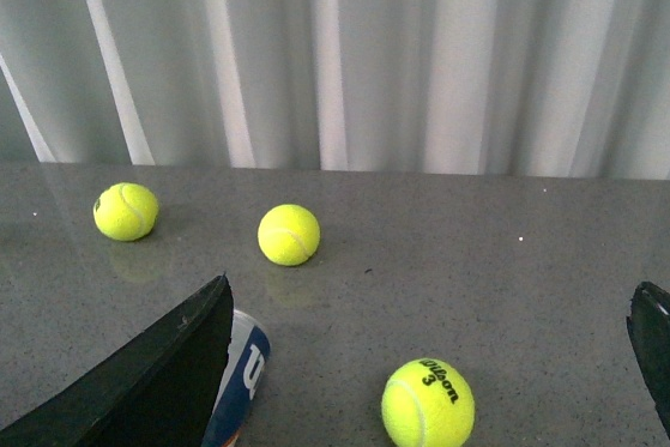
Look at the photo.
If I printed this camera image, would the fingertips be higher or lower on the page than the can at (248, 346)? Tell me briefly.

The fingertips are higher in the camera image.

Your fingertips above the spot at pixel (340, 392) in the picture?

Yes.

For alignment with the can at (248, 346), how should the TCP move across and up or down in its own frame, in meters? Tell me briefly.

You'd move 0.113 m left and 0.221 m down.

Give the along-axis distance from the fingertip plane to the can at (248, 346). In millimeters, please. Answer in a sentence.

The gripper's remaining advance to be level with the can at (248, 346) is 178 mm.

